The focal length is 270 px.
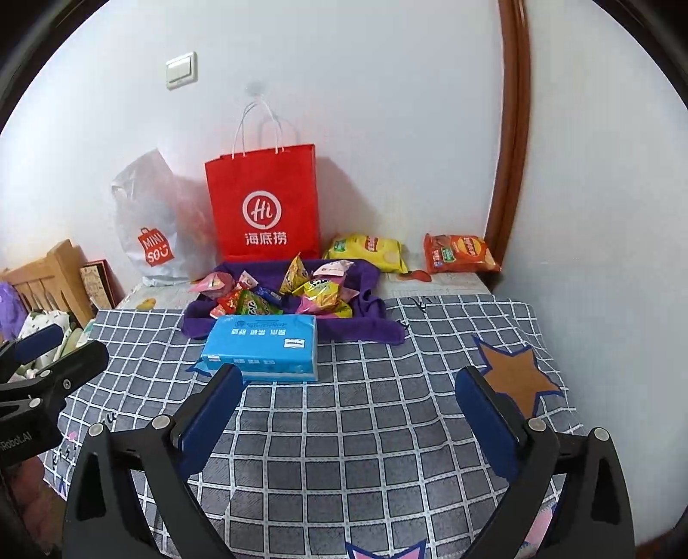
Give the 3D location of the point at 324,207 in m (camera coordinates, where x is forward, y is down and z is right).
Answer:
(0.626, -0.207, -0.061)

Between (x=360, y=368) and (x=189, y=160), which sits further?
(x=189, y=160)

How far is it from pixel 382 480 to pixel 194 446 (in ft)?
0.799

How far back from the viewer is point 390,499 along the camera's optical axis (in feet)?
0.698

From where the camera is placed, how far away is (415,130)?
520 mm

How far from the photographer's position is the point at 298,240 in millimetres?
551

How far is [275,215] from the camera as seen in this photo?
517 mm

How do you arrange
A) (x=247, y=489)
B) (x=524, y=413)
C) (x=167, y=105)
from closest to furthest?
1. (x=247, y=489)
2. (x=524, y=413)
3. (x=167, y=105)

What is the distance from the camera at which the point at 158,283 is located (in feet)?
1.772

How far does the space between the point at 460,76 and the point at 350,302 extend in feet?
1.945

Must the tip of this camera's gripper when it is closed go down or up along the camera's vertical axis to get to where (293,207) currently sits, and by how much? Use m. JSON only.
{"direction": "up", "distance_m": 0.206}

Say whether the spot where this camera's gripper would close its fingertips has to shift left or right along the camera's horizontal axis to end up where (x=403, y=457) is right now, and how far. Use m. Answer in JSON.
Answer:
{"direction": "right", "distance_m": 0.059}

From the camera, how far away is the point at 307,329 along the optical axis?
35.6 cm

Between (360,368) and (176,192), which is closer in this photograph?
(360,368)

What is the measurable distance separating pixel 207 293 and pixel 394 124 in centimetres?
53.9

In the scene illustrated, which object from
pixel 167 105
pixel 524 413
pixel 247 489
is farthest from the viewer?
pixel 167 105

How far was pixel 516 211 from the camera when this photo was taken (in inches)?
22.44

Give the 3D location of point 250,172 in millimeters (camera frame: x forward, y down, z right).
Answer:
(458, -237, -197)

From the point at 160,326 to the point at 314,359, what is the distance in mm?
339

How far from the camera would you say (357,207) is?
62.9cm

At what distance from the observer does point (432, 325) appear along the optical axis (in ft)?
1.460

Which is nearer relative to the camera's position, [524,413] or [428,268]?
[524,413]

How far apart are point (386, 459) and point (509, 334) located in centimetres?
32.7

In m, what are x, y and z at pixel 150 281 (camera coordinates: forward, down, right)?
(0.537, -0.027, -0.512)

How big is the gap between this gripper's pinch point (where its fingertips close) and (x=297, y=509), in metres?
0.210

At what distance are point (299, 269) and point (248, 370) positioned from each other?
20.8cm

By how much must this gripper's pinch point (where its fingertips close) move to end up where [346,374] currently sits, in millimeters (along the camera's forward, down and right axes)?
(233, 80, -6)
